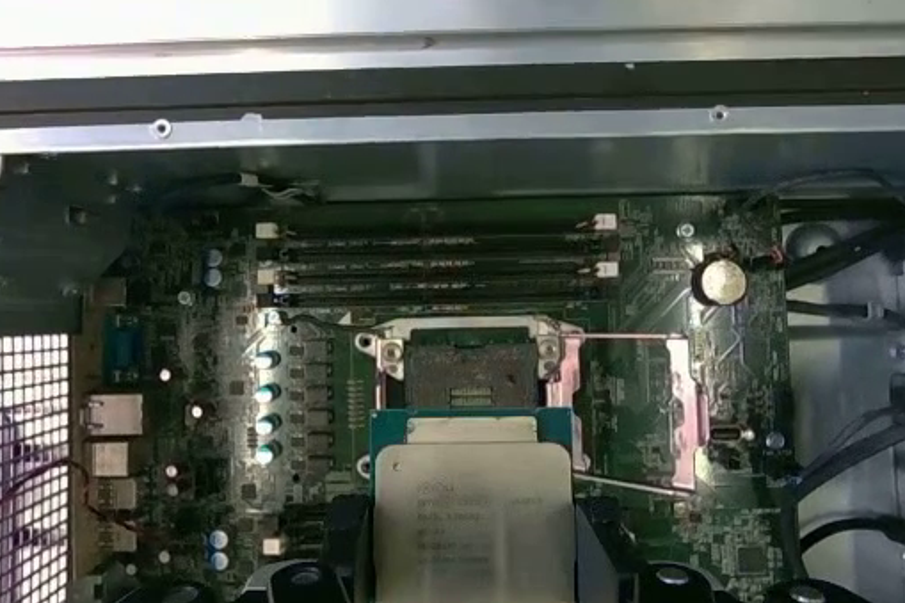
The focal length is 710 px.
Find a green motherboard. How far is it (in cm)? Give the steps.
Location: (248, 338)
Endpoints: (143, 400), (790, 400)
Apparent size = 790 - 143 = 647 px
Actual size: about 28.2 cm
Depth = focal length * actual size / apparent size = 710 * 28.2 / 647 = 30.9 cm
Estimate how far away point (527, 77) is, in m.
0.17
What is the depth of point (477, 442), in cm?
15.4
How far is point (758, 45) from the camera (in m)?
0.34
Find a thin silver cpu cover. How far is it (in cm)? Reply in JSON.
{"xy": [473, 520], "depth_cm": 15.1}
